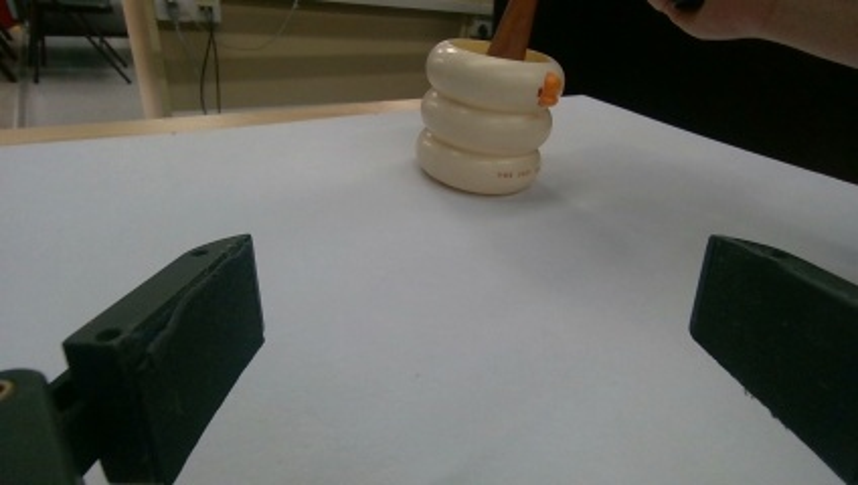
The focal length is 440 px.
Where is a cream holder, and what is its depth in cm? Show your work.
Location: (490, 95)
Endpoints: (472, 190), (497, 59)
Span in pixels = sqrt((497 - 472)^2 + (190 - 59)^2) = 133 px
Actual span: about 9.3 cm
Distance from the camera = focal length * actual span / span in pixels = 440 * 9.3 / 133 = 30.8 cm
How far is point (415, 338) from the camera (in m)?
0.21
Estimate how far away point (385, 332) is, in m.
0.21
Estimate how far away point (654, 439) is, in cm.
17.5
